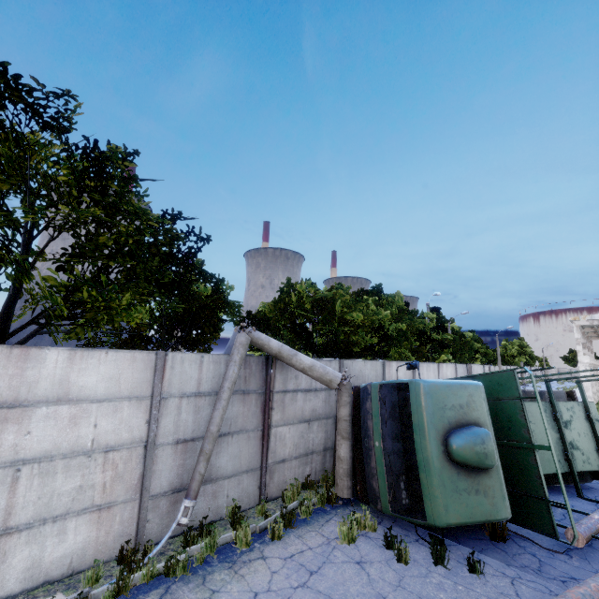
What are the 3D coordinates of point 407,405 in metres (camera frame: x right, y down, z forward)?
(2.84, 2.79, 7.87)

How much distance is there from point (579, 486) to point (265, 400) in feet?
31.5

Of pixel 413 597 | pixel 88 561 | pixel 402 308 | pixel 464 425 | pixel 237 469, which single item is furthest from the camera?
pixel 402 308

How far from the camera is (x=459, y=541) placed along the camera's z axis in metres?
6.40

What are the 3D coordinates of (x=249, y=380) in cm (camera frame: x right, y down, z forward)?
(-131, 212, 784)

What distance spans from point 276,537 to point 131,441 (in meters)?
3.57

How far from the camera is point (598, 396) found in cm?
3456

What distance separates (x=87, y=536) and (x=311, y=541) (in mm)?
4154

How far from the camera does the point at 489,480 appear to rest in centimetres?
621

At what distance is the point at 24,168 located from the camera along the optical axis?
6855 millimetres

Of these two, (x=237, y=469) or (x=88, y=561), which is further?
(x=237, y=469)

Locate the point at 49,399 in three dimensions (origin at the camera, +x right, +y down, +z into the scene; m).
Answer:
(-4.29, 1.71, 5.13)

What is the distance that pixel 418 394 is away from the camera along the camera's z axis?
21.9 ft

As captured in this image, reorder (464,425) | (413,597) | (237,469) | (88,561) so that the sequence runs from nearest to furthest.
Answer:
(413,597), (88,561), (464,425), (237,469)

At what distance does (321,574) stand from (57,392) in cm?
562

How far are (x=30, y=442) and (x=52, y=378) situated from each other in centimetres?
101

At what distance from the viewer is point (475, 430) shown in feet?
20.6

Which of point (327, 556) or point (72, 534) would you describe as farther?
point (327, 556)

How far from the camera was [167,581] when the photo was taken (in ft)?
16.3

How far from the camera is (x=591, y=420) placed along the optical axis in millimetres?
9789

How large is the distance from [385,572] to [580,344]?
1259 inches

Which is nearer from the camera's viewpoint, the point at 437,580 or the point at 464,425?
the point at 437,580

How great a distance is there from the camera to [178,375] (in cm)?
659
